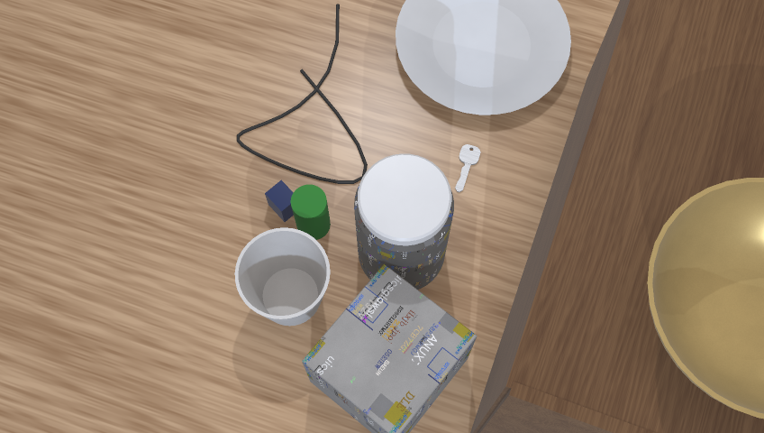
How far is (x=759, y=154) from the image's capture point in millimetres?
637

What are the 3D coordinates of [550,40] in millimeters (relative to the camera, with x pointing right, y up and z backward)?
(177, 186, -975)

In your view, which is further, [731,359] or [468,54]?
[468,54]

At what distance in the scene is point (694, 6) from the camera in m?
0.678

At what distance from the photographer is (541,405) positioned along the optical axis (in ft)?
1.894

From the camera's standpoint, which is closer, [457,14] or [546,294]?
[546,294]

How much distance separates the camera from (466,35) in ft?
3.239

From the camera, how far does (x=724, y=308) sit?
1.951 feet

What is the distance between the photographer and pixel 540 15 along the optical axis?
3.238 feet

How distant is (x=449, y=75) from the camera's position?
971 millimetres

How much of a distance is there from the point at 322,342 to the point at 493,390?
153 mm

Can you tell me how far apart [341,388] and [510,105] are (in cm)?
35.3

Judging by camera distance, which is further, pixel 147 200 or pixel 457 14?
pixel 457 14

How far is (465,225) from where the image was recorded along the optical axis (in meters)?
0.917

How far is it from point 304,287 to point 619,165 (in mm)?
364

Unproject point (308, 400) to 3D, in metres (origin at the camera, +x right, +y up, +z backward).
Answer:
(-0.068, -0.171, -0.857)

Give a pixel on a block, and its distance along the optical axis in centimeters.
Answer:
[280,200], 89.3 centimeters

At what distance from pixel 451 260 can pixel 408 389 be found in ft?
0.588

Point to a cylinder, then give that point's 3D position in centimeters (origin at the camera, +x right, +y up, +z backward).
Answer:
(311, 210), at (-6.5, 0.5, -85.5)
